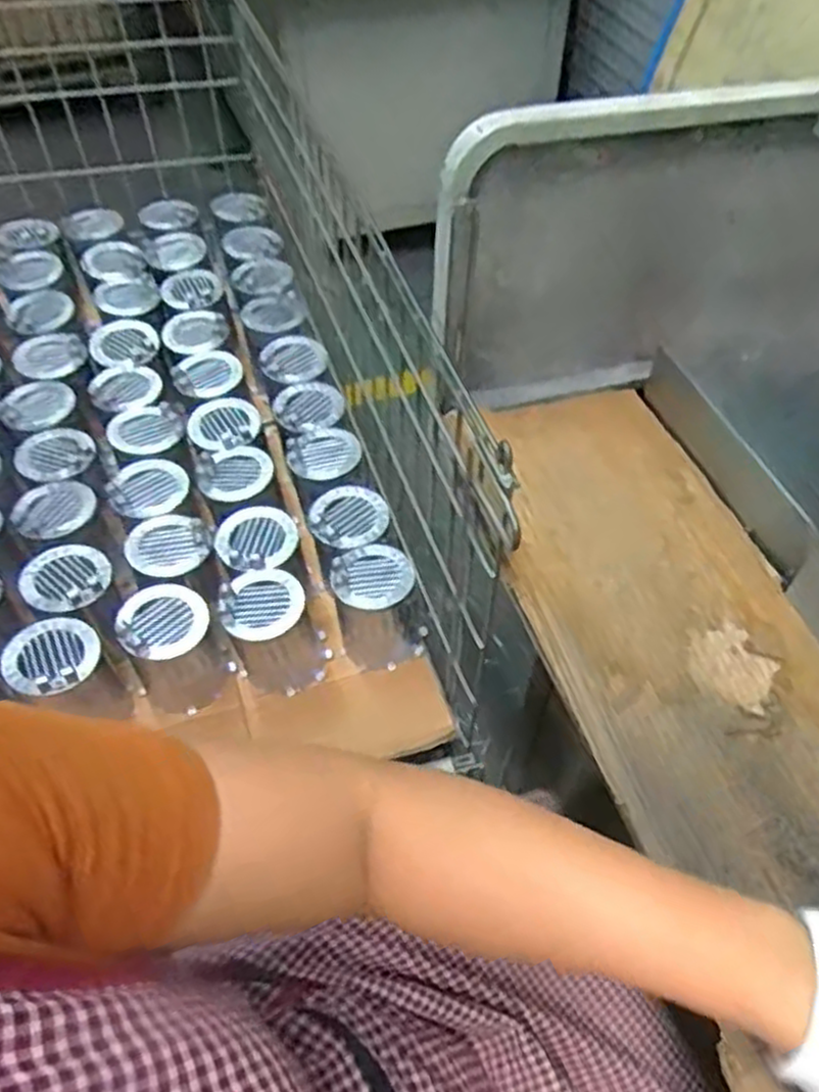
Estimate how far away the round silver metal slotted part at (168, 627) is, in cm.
76.7
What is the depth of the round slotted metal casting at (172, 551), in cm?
82.9
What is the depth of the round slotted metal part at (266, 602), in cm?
78.6
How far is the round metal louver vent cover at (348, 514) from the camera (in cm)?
85.8
